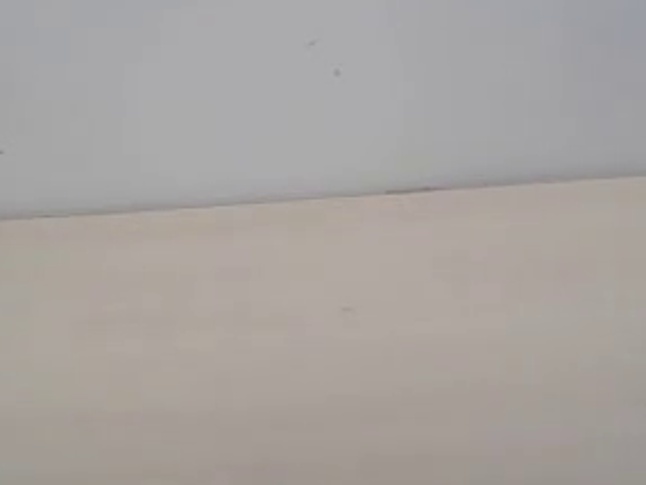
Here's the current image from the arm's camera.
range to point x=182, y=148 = 66.3 cm
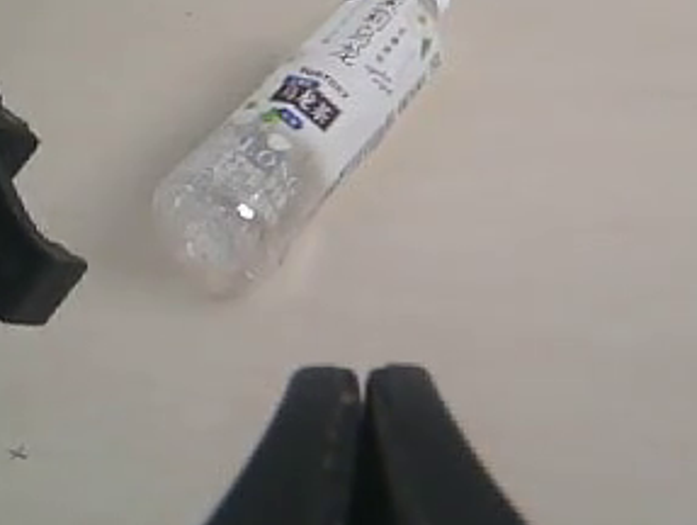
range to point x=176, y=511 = 48.4 cm
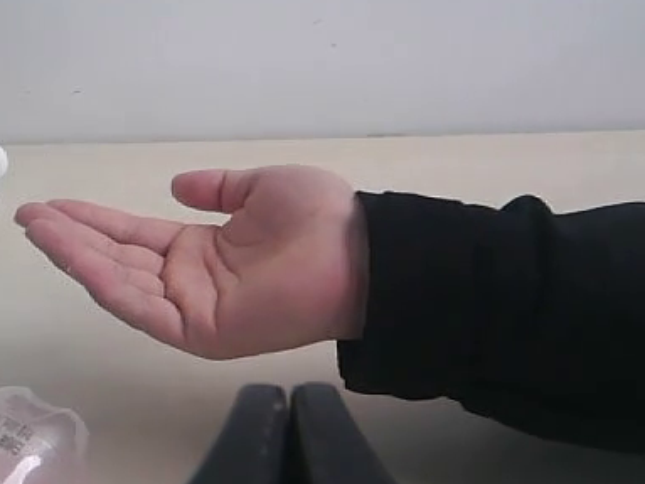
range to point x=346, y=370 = 29.9 cm
